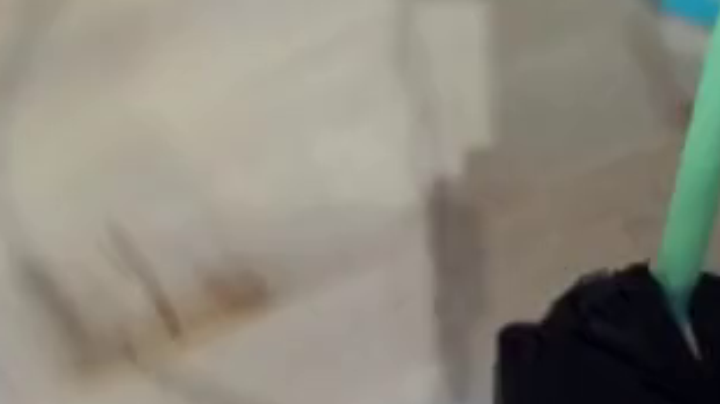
> Checking: how far is the spot at pixel column 161, row 379 from the spot at pixel column 105, row 47, in centimetres? Just the number.
11.6
> In the actual world, the spot at pixel column 521, row 8 is how far from the spot at pixel column 217, row 198, in centimetres? Just the number.
12.2
> Using depth, how far is the spot at pixel column 82, row 351 from the spot at pixel column 463, row 305, in centimetres? Just the number.
13.5
> Checking: how far is the spot at pixel column 217, row 198 from my camera right now, in centimetres? Just the number.
30.1
> So how far away from us is the spot at pixel column 94, row 395 in this picture, in centimetres? Just the number.
31.6
> How far back from the lens is the spot at pixel column 463, row 305, in centimetres? Just the number.
30.5
